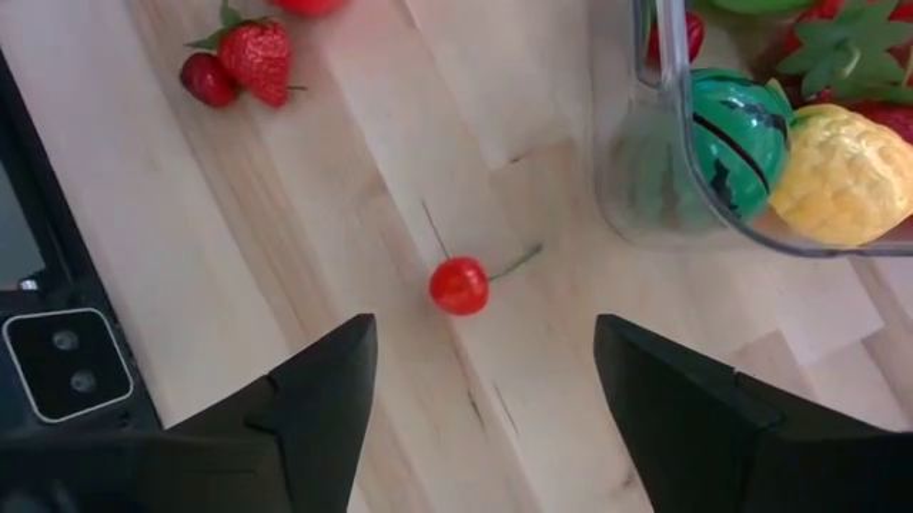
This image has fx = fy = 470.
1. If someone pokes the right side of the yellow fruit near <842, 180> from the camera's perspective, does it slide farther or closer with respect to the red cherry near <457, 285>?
closer
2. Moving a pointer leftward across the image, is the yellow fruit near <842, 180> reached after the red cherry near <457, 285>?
no
